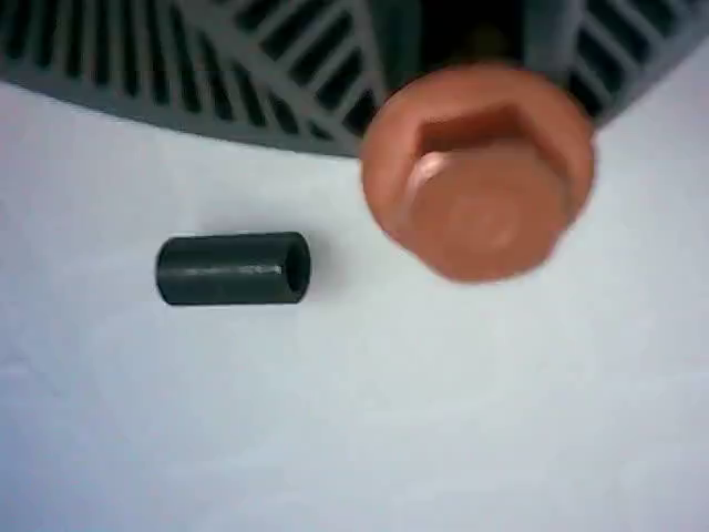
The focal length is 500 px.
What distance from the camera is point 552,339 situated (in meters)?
0.265

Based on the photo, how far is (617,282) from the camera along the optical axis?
10.70 inches

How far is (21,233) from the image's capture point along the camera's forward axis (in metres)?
0.210

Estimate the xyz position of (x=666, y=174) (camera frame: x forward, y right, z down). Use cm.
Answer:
(27.5, 17.6, -4.6)

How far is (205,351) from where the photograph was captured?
0.704 feet

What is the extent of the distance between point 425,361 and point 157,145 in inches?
6.48

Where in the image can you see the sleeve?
(233,269)

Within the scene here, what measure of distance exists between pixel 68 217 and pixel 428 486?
195mm

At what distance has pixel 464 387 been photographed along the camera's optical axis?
0.795 ft

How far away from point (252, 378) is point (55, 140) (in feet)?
0.455

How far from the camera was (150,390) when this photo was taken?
203 mm

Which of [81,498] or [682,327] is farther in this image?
[682,327]

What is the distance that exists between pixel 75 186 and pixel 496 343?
21.2 centimetres

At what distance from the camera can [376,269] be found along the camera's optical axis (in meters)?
0.251

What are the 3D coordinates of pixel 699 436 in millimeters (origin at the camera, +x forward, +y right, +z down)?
(270, 192, 95)

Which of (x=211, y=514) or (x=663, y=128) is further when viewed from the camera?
(x=663, y=128)

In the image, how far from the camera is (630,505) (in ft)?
0.805

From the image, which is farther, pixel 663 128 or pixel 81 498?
pixel 663 128
